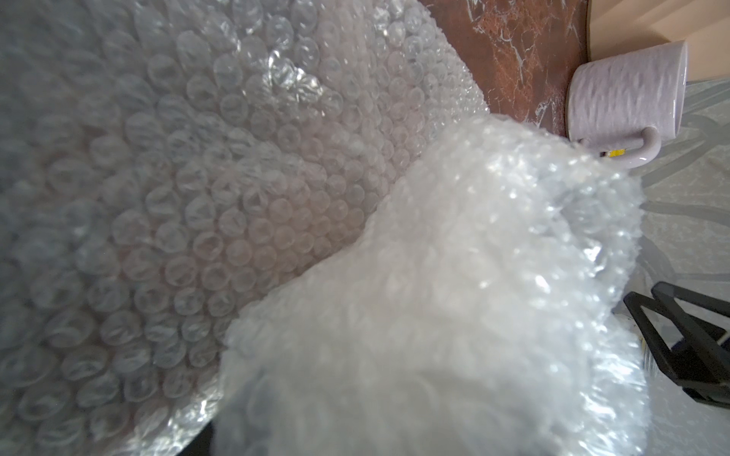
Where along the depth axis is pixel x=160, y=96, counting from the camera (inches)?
3.0 inches
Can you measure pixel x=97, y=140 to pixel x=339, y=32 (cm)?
8.5 centimeters
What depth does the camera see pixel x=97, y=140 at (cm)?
6.9 centimeters
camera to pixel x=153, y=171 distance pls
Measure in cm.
7.6 centimeters
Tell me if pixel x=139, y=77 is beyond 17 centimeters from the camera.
Nope
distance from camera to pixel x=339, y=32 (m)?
0.099 meters
